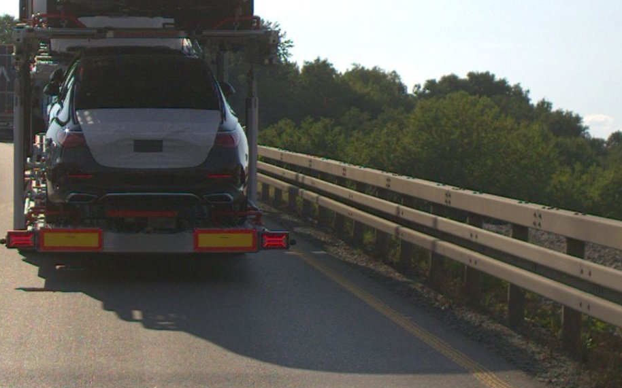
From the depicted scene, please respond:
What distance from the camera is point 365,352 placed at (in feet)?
50.0

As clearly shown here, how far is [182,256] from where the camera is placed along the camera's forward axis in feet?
67.0

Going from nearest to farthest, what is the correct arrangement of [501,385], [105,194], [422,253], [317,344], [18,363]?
[501,385] → [18,363] → [317,344] → [105,194] → [422,253]

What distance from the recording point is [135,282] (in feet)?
68.7

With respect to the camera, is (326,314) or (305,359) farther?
(326,314)

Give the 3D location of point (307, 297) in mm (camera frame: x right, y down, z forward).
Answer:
(-27, 857, 19411)

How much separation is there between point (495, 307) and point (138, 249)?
11.0 ft

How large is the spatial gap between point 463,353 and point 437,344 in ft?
1.74

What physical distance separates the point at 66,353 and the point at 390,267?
29.5 ft

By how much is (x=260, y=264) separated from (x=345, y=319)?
2.92 m

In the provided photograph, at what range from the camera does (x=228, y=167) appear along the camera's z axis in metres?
20.2

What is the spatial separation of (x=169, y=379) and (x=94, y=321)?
12.1 ft

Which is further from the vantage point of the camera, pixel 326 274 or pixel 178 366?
pixel 326 274

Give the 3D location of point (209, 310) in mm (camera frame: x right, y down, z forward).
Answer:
(-797, 909, 18326)

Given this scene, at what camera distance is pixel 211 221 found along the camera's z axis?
22097 mm

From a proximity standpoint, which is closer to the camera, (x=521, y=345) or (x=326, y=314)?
(x=521, y=345)

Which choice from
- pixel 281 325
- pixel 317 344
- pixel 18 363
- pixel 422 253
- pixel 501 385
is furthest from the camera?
pixel 422 253

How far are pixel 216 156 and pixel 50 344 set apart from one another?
16.6ft

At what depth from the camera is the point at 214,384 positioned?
13.4 m

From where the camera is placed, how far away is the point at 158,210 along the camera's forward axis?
22001mm

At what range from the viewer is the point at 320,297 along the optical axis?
20.1 meters

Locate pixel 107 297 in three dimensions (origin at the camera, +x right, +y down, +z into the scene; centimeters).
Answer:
(-170, 86, 1941)

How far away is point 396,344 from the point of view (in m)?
15.7
